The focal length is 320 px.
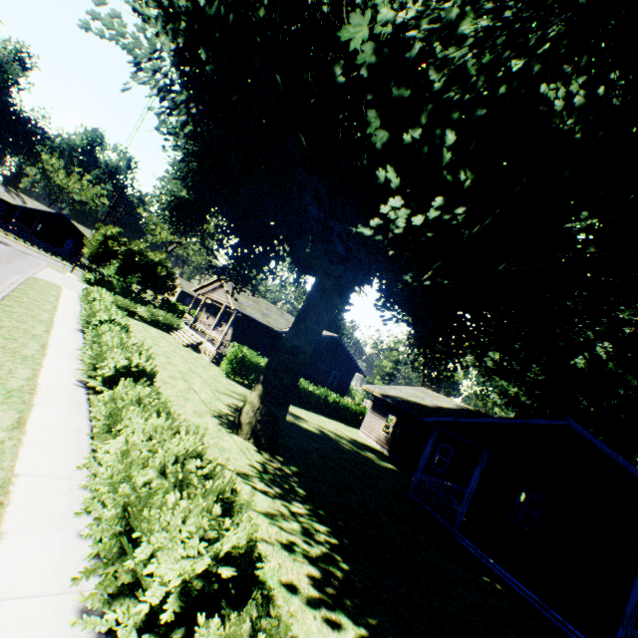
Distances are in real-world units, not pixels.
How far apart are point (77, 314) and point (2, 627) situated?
59.7ft

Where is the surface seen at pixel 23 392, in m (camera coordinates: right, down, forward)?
(-6.78, 1.68, 7.32)

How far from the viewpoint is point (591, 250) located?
21.1 ft

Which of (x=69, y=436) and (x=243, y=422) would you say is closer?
(x=69, y=436)

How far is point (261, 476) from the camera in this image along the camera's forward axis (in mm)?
9414

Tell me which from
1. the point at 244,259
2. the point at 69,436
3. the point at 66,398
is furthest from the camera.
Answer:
the point at 244,259

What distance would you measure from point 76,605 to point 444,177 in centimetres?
1005

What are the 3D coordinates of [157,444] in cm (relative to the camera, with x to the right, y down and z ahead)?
(-294, 227, 579)

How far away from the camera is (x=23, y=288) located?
1742cm

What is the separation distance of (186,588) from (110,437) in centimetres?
463

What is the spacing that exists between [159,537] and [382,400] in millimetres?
22978

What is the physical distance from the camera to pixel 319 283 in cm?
1292

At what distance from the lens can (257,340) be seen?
30.3 metres

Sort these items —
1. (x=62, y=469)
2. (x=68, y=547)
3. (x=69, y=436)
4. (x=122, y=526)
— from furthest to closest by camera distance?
(x=69, y=436)
(x=62, y=469)
(x=122, y=526)
(x=68, y=547)

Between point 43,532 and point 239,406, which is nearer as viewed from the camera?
point 43,532

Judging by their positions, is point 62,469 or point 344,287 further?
point 344,287

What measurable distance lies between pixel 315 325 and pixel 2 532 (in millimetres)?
9615

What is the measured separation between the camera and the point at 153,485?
14.6 feet

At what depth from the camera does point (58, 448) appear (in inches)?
238

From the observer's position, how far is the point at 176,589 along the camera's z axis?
349 cm

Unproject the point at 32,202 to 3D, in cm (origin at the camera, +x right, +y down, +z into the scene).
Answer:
(-5188, -2102, 5775)

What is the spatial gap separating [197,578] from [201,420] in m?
8.41

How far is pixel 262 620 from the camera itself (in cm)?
362
